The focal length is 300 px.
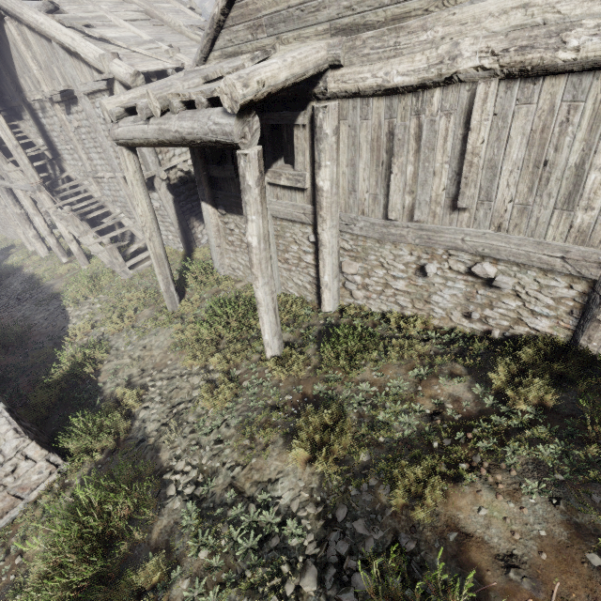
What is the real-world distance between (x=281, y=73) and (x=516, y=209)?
4.06 m

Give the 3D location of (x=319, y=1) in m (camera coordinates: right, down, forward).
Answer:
(0.32, -4.92, 4.95)

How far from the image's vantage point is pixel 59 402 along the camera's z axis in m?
7.84

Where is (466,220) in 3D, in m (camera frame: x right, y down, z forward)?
(2.74, -1.33, 4.98)

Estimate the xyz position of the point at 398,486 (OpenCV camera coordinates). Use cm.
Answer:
(125, 237, 382)

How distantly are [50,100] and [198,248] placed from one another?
8091mm

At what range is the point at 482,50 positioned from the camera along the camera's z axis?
12.6 feet

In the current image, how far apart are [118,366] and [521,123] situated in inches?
399

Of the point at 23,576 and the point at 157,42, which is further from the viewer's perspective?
the point at 157,42

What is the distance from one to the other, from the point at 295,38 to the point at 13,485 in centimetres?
949

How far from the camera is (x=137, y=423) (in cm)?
648

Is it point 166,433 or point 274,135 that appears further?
point 274,135

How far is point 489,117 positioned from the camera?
4.12 meters

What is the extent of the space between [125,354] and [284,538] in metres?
7.15

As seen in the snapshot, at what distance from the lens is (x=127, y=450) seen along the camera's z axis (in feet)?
19.4

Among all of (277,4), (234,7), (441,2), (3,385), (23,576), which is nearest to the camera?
(441,2)

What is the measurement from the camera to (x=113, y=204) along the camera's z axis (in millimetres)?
14117

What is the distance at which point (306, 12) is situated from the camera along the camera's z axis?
517 centimetres

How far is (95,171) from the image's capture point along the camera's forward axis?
43.3 ft

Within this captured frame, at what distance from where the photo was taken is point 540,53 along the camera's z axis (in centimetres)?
354

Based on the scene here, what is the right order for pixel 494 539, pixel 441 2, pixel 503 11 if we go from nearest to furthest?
1. pixel 494 539
2. pixel 503 11
3. pixel 441 2

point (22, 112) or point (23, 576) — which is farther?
point (22, 112)

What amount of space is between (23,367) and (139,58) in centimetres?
1080
